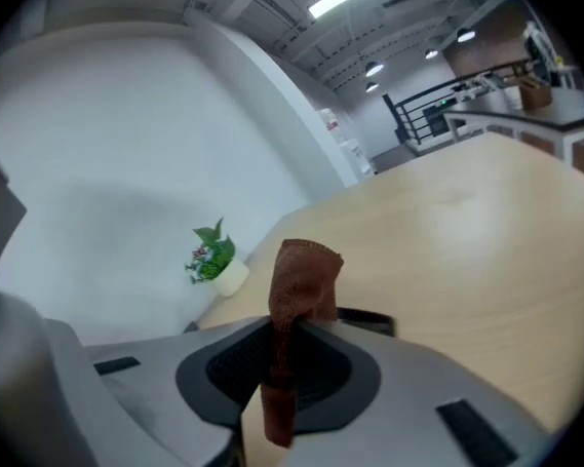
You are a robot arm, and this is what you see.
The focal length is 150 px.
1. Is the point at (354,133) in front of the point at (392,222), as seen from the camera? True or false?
false
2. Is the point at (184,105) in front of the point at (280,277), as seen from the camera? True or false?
false
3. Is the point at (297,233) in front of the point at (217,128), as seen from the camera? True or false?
true
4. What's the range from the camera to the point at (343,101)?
3.927 m
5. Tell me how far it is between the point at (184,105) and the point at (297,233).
0.927 m
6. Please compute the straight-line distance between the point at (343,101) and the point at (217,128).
5.252 m
